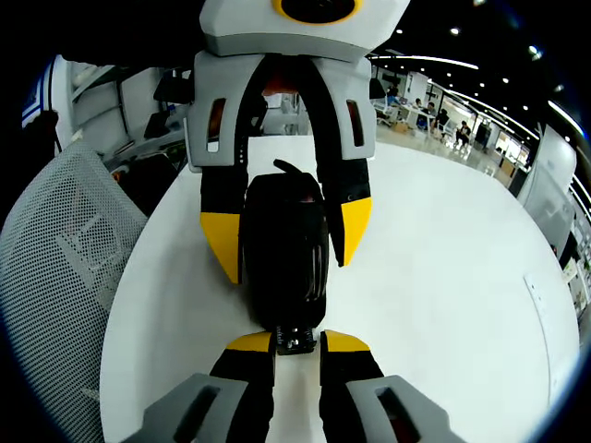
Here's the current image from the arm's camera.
The photo places the black tape measure at x=282, y=244 at a depth of 4 inches.
From the lens, pixel x=423, y=99 is about 136 inches away.
The estimated distance from the black tape measure at x=282, y=244 to pixel x=423, y=99 is 235 inches.
Of pixel x=235, y=380 and pixel x=145, y=320, the camera is closer to pixel x=235, y=380.
The distance between the lens and pixel x=376, y=338 is 5 inches.
Along the camera's viewing axis, pixel x=331, y=261 is 7 inches out.
